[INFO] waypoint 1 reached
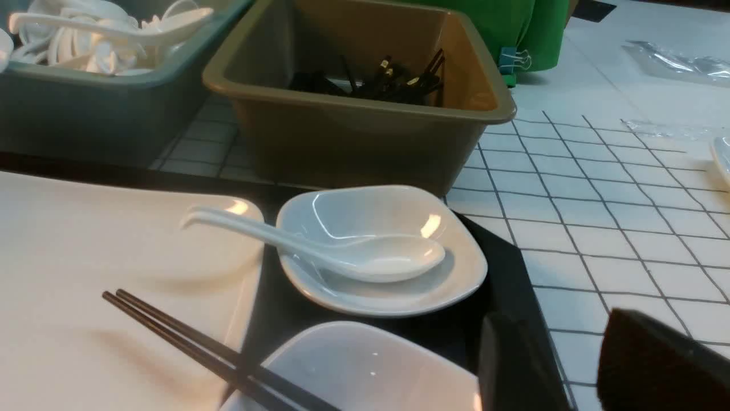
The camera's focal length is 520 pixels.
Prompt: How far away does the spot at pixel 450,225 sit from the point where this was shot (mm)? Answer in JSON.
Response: {"value_mm": 354}

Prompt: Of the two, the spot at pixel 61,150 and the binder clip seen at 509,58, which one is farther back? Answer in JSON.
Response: {"value": "binder clip seen at 509,58"}

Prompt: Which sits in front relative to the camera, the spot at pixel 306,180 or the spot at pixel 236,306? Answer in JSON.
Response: {"value": "spot at pixel 236,306"}

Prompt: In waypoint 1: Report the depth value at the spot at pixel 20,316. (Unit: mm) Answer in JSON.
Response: {"value_mm": 279}

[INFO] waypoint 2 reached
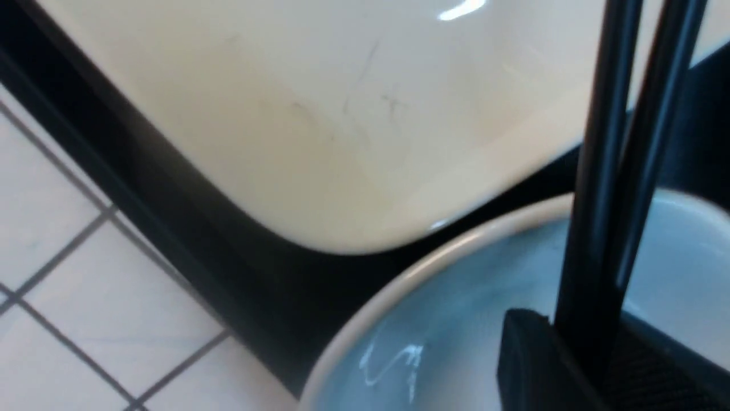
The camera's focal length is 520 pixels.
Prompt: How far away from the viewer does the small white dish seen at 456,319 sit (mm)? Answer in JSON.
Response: {"value_mm": 150}

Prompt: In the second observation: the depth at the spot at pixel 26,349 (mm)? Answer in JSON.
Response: {"value_mm": 156}

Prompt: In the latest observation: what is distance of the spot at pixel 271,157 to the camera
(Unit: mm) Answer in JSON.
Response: {"value_mm": 127}

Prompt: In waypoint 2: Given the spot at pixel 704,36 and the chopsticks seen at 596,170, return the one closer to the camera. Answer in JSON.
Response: {"value": "chopsticks seen at 596,170"}

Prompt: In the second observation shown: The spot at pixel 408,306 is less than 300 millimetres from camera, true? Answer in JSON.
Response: {"value": true}

